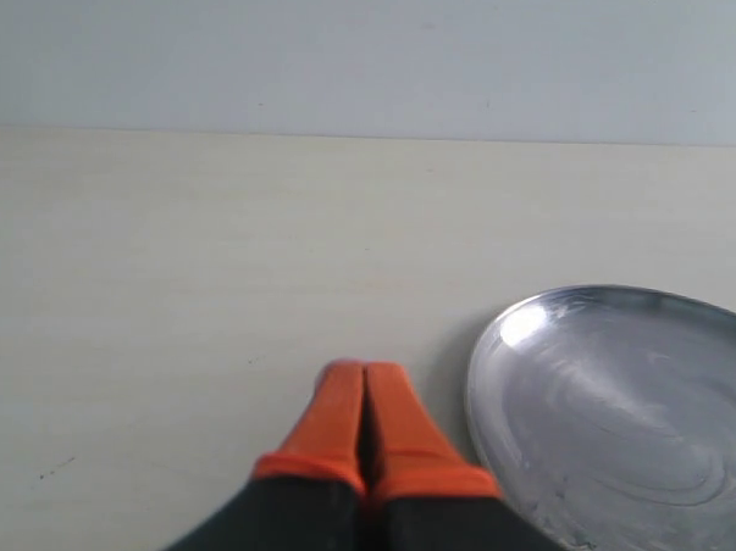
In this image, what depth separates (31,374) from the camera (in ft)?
1.142

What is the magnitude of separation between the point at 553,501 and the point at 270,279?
0.237 metres

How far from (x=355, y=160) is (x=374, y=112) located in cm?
7.2

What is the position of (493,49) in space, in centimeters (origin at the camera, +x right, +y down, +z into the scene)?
(13.0, -23.5, 61.8)

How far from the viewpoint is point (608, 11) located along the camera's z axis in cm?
60.7

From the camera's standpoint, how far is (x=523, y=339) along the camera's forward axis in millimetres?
391

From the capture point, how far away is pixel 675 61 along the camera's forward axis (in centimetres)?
64.9

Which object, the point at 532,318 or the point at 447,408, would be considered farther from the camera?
the point at 532,318

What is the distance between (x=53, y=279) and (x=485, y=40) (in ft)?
1.506

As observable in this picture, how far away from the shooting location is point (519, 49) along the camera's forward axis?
2.036ft

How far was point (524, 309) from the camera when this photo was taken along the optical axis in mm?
408

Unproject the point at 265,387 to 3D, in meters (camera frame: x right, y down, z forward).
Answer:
(-0.059, 0.065, 0.351)

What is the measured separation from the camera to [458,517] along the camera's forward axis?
0.230 feet

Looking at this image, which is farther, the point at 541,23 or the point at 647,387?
the point at 541,23

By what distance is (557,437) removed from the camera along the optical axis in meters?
0.331

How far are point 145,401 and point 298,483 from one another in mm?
289

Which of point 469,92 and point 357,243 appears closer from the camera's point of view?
point 357,243
